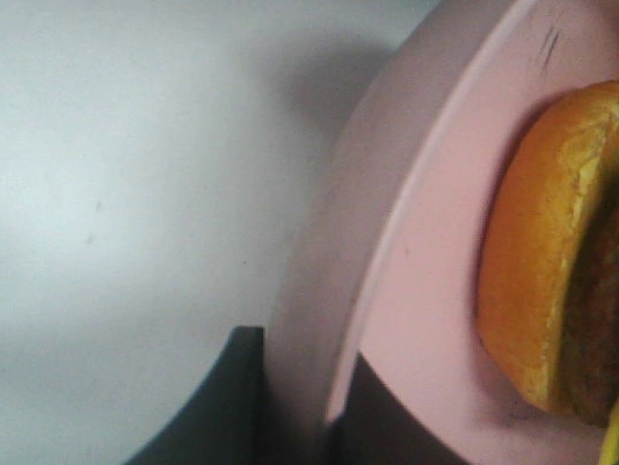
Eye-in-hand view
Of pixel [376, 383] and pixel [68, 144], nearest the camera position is pixel [376, 383].
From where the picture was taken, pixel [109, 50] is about 16.2 cm away.
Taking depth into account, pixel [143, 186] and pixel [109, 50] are 4.1 cm apart.
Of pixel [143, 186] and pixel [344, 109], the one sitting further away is pixel [344, 109].
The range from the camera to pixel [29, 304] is 16.5 cm.
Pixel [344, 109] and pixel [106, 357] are 12.5 cm apart.
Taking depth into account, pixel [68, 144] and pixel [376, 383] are 11.4 cm apart.
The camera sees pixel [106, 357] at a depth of 18.4 cm.
